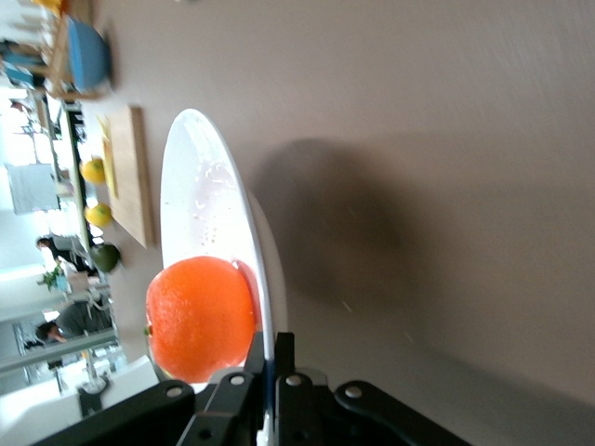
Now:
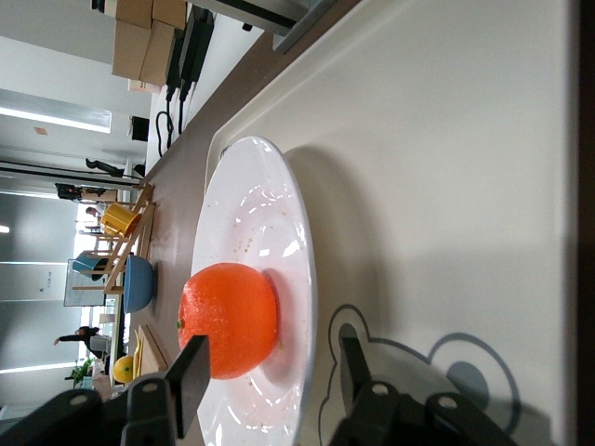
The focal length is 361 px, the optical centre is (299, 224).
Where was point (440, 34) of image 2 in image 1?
out of view
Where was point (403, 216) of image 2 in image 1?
out of view
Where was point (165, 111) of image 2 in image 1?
out of view
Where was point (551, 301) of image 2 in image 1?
out of view
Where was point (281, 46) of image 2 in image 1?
out of view
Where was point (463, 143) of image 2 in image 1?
out of view
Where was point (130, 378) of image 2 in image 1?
[102, 176]
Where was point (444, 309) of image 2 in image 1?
out of view
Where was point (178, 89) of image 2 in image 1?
out of view
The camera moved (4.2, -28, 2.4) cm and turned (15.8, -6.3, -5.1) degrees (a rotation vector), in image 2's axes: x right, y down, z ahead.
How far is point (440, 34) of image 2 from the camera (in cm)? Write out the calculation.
Match in image 1: out of view, so can't triangulate
Estimated depth ≈ 14.3 cm
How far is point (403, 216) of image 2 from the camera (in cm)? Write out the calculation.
Match in image 1: out of view, so can't triangulate
Estimated depth ≈ 15.3 cm
